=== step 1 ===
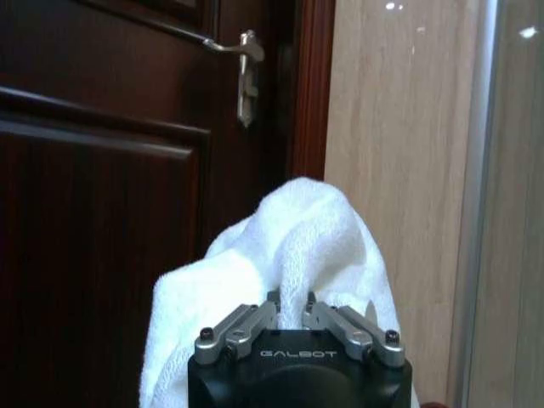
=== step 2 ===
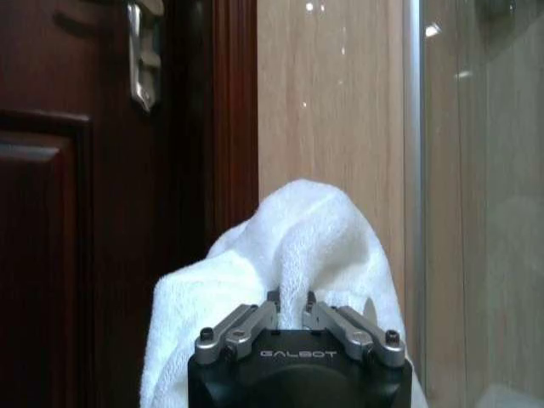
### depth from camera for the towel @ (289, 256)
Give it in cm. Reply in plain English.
Close to 18.8 centimeters.

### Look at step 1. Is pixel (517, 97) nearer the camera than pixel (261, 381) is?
No.

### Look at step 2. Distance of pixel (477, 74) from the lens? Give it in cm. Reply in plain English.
About 65.3 centimeters from the camera.

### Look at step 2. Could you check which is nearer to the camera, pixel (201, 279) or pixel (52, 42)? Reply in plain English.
Should be pixel (201, 279).

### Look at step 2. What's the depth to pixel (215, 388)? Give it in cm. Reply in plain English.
It's roughly 11.6 centimeters from the lens.

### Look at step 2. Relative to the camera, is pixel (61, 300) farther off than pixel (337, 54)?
No.

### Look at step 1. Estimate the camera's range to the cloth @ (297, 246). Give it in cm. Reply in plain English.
Roughly 18.9 centimeters from the viewpoint.

